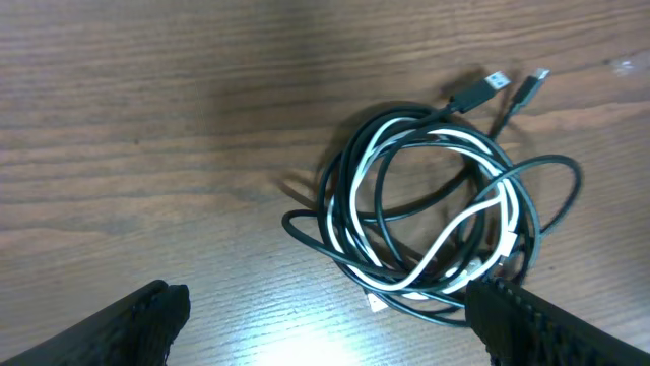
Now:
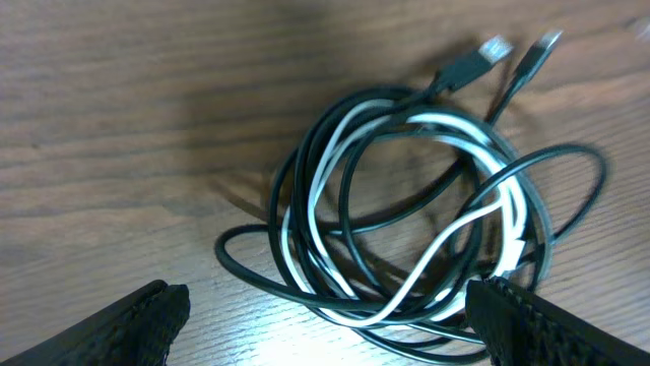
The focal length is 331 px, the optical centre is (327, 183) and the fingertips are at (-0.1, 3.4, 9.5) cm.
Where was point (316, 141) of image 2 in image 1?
[357, 146]
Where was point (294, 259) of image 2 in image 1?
[335, 239]
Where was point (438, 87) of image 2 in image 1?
[451, 109]
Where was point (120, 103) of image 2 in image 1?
[202, 111]
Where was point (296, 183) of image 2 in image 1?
[340, 178]
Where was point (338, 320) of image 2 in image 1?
[368, 283]
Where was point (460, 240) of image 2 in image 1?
[466, 231]
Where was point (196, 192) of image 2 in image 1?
[257, 183]
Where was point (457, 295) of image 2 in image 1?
[461, 274]
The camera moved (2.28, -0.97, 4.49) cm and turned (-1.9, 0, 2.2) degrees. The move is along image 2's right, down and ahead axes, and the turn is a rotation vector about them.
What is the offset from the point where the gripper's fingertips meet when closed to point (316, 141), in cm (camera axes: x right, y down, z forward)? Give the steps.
In image 1: (357, 146)
Lens distortion: small
Without the rotation = (357, 146) rotated by (1.9, 0, -2.2) degrees = (355, 134)
Disparity in x = 355 - 316 = 39 px
Pixels from centre = 355 - 327 = 28 px
Depth = (focal length * move right - pixels from centre * move ahead) / disparity = (331 * 2.28 - 28 * 4.49) / 39 = (754.68 - 125.72) / 39 = 628.96 / 39 = 16.1 cm
Right of the camera = (x - centre x) * depth / focal length = (316 - 327) * 16.1 / 331 = -0.5 cm
Down from the camera = (y - centre y) * depth / focal length = (141 - 183) * 16.1 / 331 = -2.0 cm
From the fingertips = (right, down, depth) - fingertips = (-0.5, -2.0, 16.1) - (-0.1, 3.4, 9.5) = (-0.4, -5.4, 6.6) cm
Between the fingers? no
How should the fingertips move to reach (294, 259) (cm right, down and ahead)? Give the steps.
In image 1: (335, 239)
Lens distortion: small
Without the rotation = (335, 239) rotated by (1.9, 0, -2.2) degrees = (337, 227)
Disparity in x = 337 - 294 = 43 px
Pixels from centre = 337 - 327 = 10 px
Depth = (focal length * move right - pixels from centre * move ahead) / disparity = (331 * 2.28 - 10 * 4.49) / 43 = (754.68 - 44.9) / 43 = 709.78 / 43 = 16.5 cm
Right of the camera = (x - centre x) * depth / focal length = (294 - 327) * 16.5 / 331 = -1.6 cm
Down from the camera = (y - centre y) * depth / focal length = (259 - 183) * 16.5 / 331 = 3.8 cm
From the fingertips = (right, down, depth) - fingertips = (-1.6, 3.8, 16.5) - (-0.1, 3.4, 9.5) = (-1.5, 0.4, 7.0) cm
Between the fingers? no
